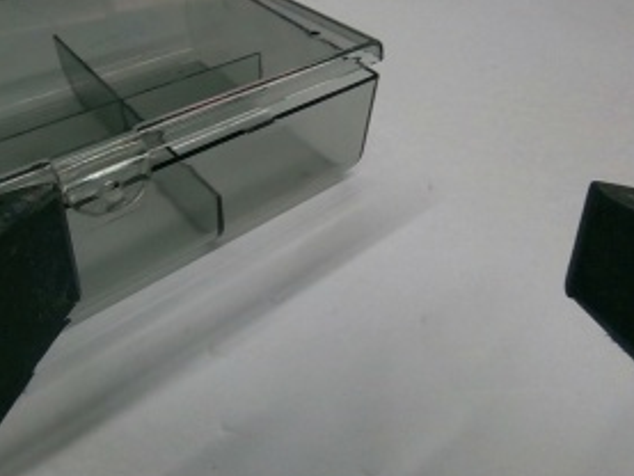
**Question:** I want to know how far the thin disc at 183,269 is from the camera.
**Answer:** There isn't a thin disc in this view.

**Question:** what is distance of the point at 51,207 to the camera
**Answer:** 73 millimeters

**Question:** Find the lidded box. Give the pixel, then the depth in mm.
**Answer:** 97,104, 189 millimeters

